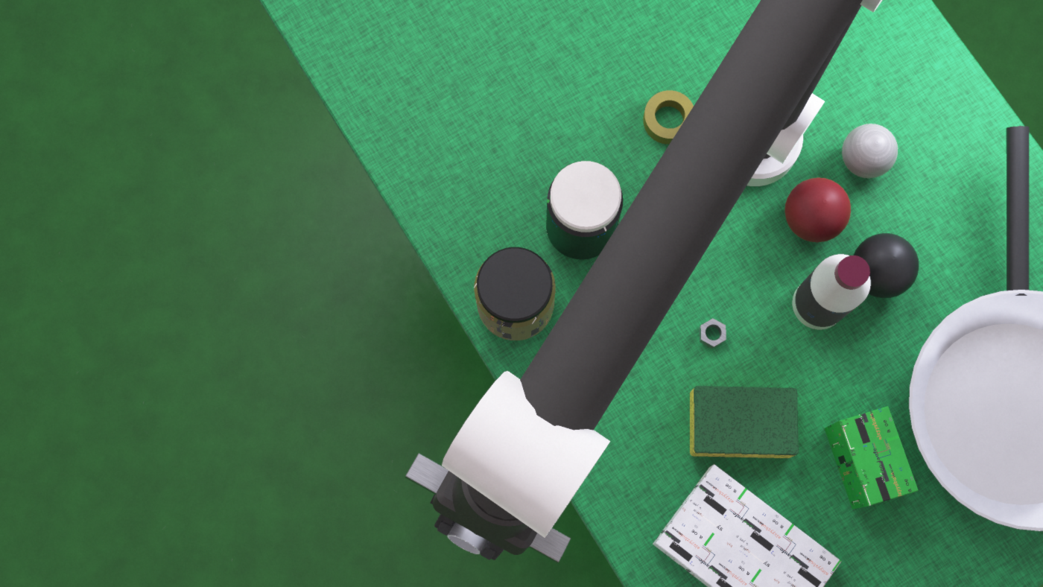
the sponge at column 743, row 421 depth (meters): 1.30
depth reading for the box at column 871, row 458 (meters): 1.26
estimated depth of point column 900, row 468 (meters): 1.26
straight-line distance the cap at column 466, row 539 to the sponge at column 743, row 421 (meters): 0.37
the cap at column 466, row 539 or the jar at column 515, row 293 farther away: jar
